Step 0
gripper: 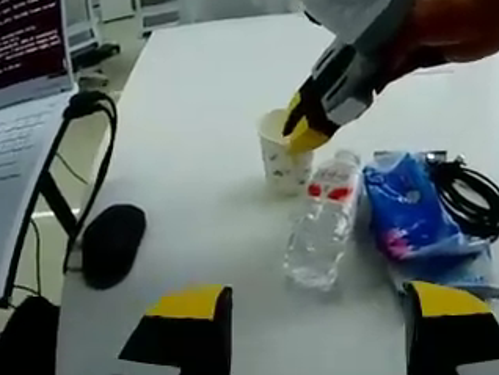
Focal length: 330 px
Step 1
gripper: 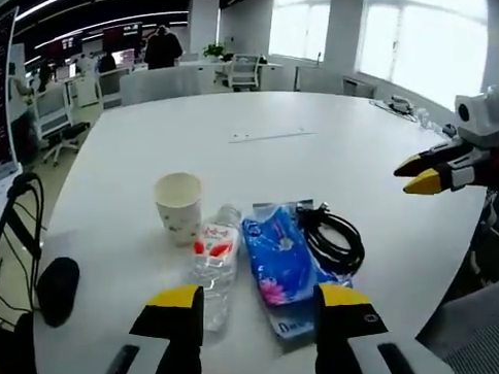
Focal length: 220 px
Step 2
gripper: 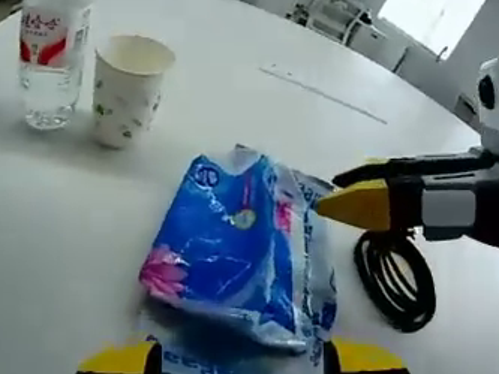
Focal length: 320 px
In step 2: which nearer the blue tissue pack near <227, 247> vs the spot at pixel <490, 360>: the blue tissue pack near <227, 247>
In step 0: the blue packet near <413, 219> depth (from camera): 0.292 m
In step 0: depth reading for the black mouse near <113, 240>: 0.323 m
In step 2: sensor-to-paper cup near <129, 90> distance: 0.204 m
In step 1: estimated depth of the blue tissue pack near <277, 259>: 0.245 m
